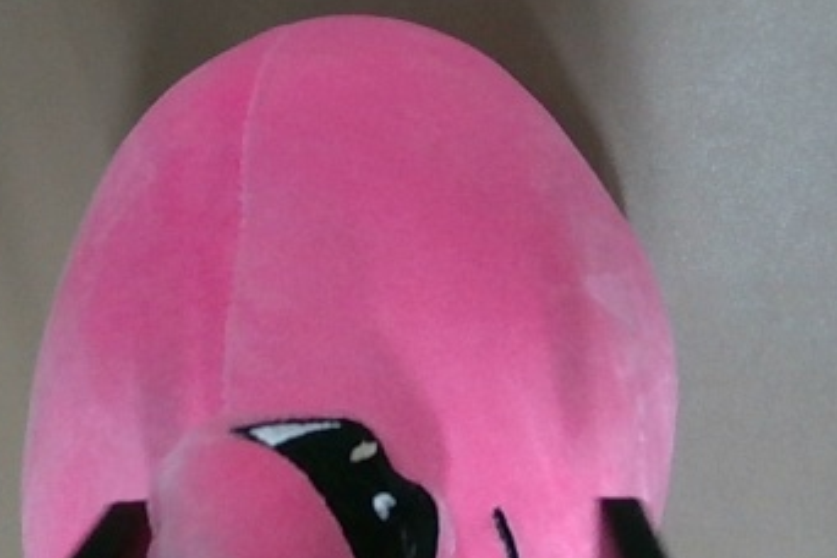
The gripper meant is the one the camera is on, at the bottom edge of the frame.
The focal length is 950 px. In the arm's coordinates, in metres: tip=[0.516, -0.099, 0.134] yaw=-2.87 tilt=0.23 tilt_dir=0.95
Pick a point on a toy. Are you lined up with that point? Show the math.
Toy: at (348, 402)
Spot straight below the gripper: (477, 270)
Offset right in the picture ≈ -0.002 m
Offset up in the picture ≈ 0.027 m (as if seen from straight overhead; perspective puts the point's pixel below the landing spot)
Picture right, in the arm's axes = (cos(yaw), sin(yaw)) = (cos(-2.87), sin(-2.87)) = (-0.963, -0.268)
Picture up, in the arm's axes = (-sin(yaw), cos(yaw)) = (0.268, -0.963)
Move = offset right × picture right + offset up × picture up = -0.002 × (-0.963, -0.268) + 0.027 × (0.268, -0.963) = (0.009, -0.025) m
Target = tip + move = (0.516, -0.099) + (0.009, -0.025) = (0.525, -0.124) m
Length of the move = √(0.009² + (-0.025)²) = 0.027 m
Lined up (within 0.02 m)? 0.027 ≥ 0.02, so no
